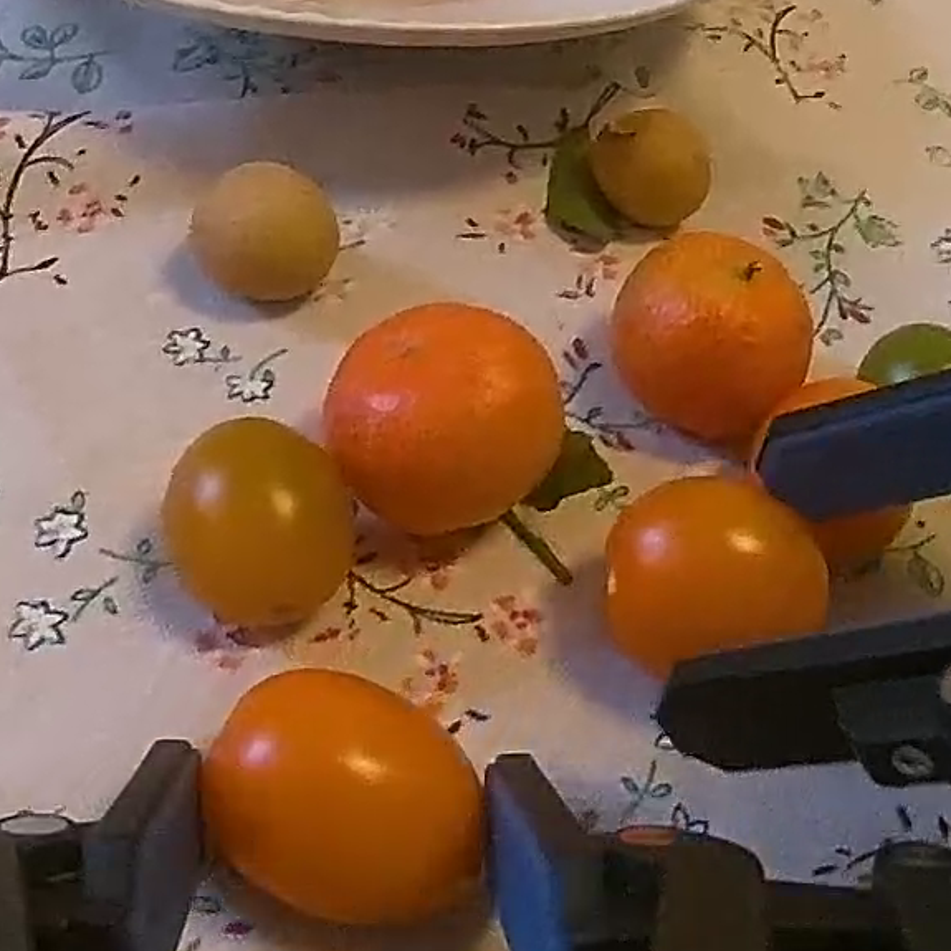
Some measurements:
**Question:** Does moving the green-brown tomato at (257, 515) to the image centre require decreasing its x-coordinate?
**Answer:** no

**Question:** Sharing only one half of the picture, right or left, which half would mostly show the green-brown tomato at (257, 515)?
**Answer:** left

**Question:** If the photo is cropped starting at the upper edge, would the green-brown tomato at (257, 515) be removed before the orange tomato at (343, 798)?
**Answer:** yes

